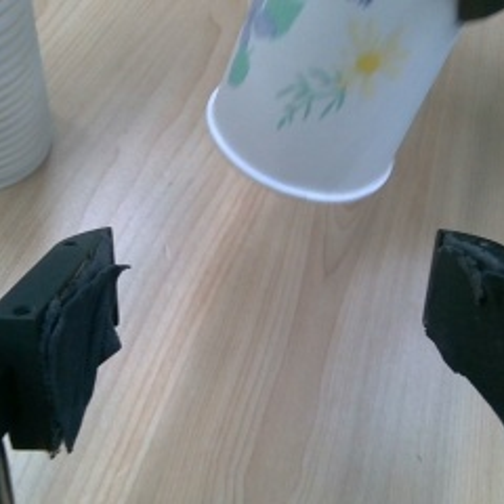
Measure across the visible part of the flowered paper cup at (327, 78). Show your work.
True span ≈ 5.5 cm
Endpoints: (241, 40), (413, 116)
Span in the image = √((413 − 241)² + (116 − 40)²) = 188 px
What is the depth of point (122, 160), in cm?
24.3
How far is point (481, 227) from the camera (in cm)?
27.7
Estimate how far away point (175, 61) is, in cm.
28.5
